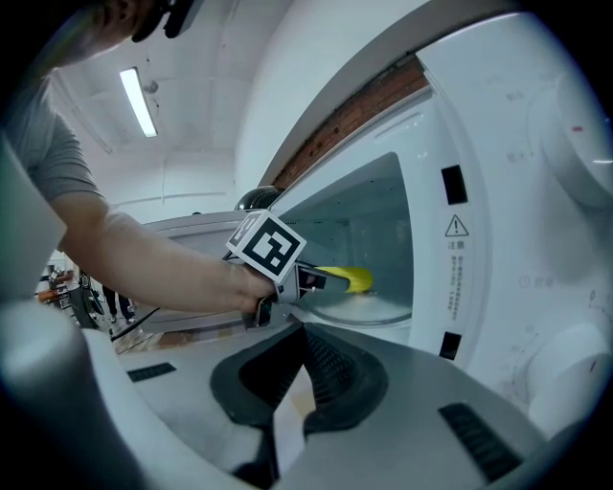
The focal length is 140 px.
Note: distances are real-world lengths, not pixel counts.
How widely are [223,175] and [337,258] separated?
2.832 m

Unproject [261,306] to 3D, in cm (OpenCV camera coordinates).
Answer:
(-6.1, 8.1, 18.6)

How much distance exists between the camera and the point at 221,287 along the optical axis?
16.1cm

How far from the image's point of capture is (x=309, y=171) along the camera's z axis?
16.3 centimetres

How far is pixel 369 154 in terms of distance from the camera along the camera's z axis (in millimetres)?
97

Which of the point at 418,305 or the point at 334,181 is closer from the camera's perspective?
the point at 418,305

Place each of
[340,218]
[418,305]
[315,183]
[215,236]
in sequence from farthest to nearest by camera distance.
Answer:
[340,218]
[215,236]
[315,183]
[418,305]

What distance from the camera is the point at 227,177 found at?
2.338m

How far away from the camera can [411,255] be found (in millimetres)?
293

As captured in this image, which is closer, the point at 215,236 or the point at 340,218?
the point at 215,236

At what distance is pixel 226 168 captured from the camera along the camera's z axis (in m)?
2.330

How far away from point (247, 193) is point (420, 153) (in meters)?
0.488

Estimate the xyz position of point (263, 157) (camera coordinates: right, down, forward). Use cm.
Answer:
(-28.4, -60.4, 85.4)

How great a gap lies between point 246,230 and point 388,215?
1.089ft

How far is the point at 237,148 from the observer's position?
2010 mm

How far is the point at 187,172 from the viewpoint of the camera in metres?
1.979

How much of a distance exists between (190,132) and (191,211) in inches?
56.06
